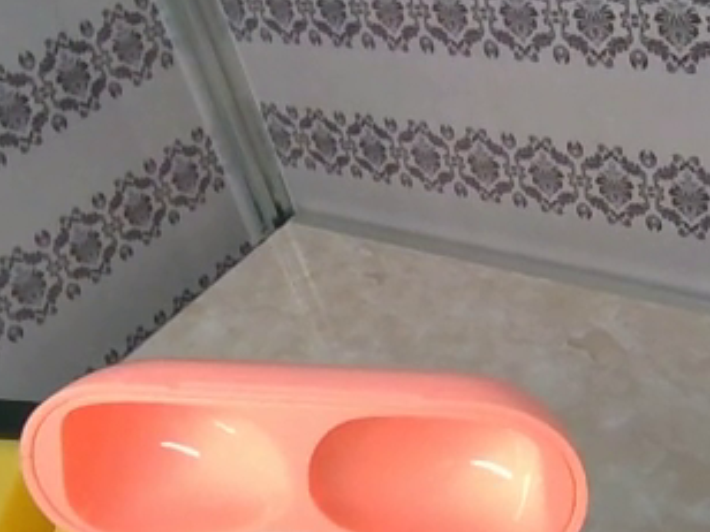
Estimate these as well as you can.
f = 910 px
Which is more close to camera, the spot at pixel column 72, row 146 or the spot at pixel column 238, row 240?
Answer: spot at pixel column 72, row 146
Give me the depth of the spot at pixel column 102, row 401. (in millimeters) Roughly is fine. Just the number.
Answer: 100
Compute the depth of the spot at pixel column 418, row 434 in camera coordinates. (in millimeters) Roughly is fine. Just the number.
Answer: 96
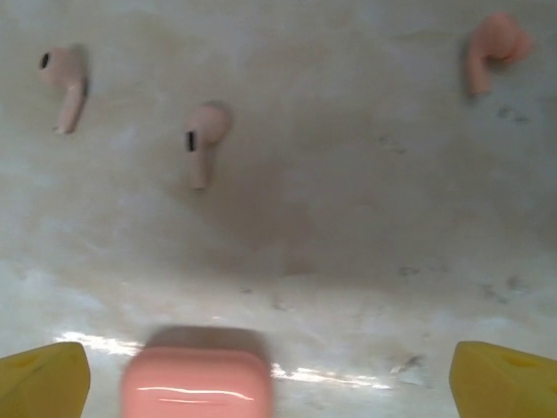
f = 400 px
Give me the depth of the spot at pixel column 189, row 322. (in millimeters) Roughly is fine. Just the number.
Answer: 165
Compute the depth of the spot at pixel column 187, row 190 in camera coordinates. (in millimeters) Roughly is fine. Just the number.
Answer: 164
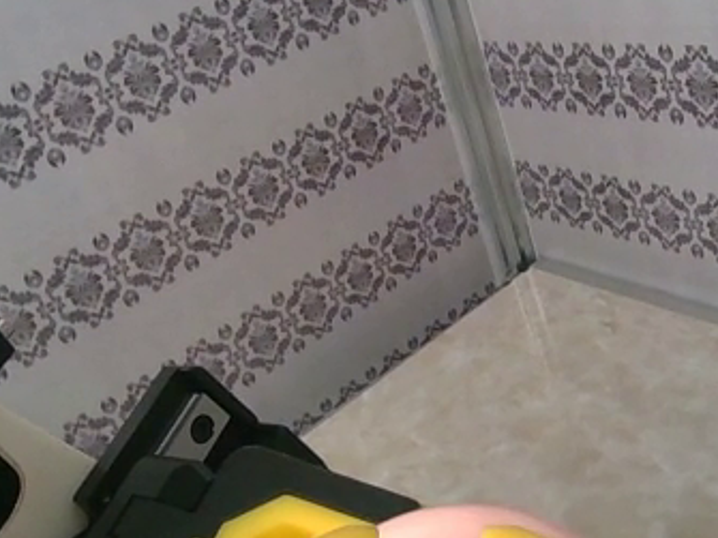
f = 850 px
Give me the depth of the spot at pixel column 232, row 356. (in millimeters) Roughly is fine. Just the number.
Answer: 812
Compute the depth of the spot at pixel column 573, row 166 in camera coordinates. (in millimeters) Roughly is fine. Just the number.
Answer: 827
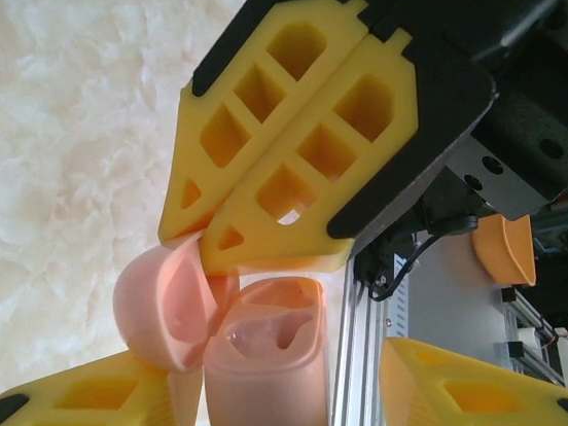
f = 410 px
Give me the depth of the spot at pixel column 213, row 336. (in millimeters) Roughly is fine. Just the number.
Answer: 74
Compute the depth of the spot at pixel column 15, row 40 in camera coordinates. (in millimeters) Roughly is fine. Just the number.
Answer: 256
